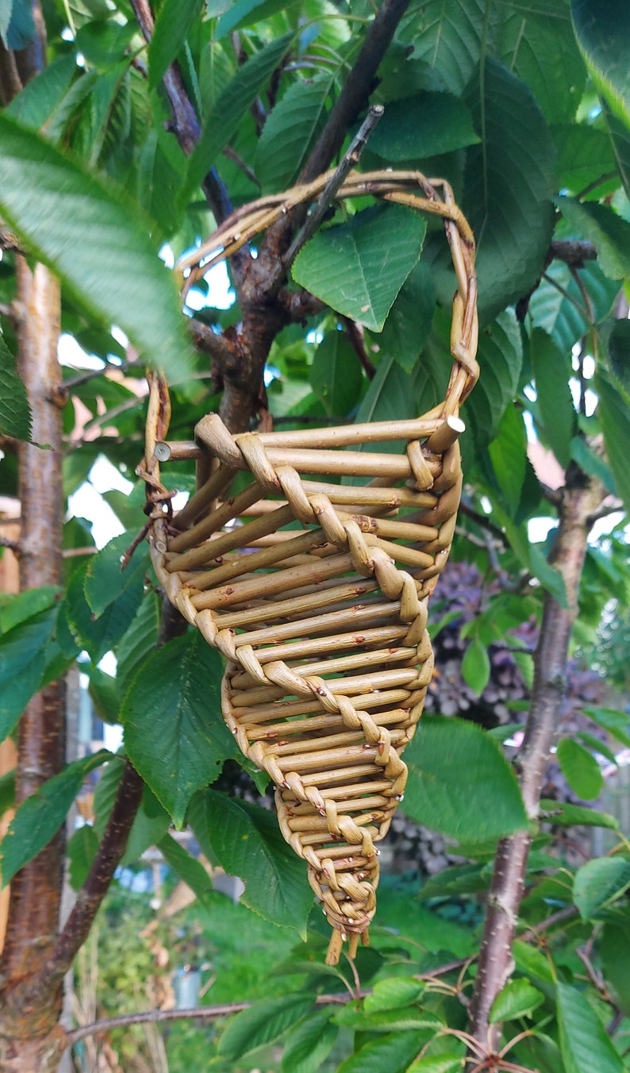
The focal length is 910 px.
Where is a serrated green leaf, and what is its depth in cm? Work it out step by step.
Position in the image: (508, 186)
Endpoints: (499, 64), (508, 302)
Apparent size = sqrt((508 - 499)^2 + (302 - 64)^2) = 238 px
Real size ≈ 11.7 cm
Distance = focal length * real size / apparent size = 910 * 11.7 / 238 = 44.7 cm
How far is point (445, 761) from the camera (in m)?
0.450
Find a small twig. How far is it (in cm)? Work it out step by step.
Position in the image: (186, 1015)
Endpoints: (67, 1032), (368, 994)
Apparent size = sqrt((368 - 67)^2 + (1032 - 994)^2) = 303 px
Real size ≈ 21.8 cm
Distance = focal length * real size / apparent size = 910 * 21.8 / 303 = 65.5 cm
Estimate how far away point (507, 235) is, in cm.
45.2
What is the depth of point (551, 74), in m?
0.498
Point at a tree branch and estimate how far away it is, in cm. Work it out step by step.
Position in the image: (533, 755)
Endpoints: (482, 1043), (585, 485)
Apparent size = sqrt((585 - 482)^2 + (1043 - 485)^2) = 567 px
Real size ≈ 40.9 cm
Distance = focal length * real size / apparent size = 910 * 40.9 / 567 = 65.6 cm
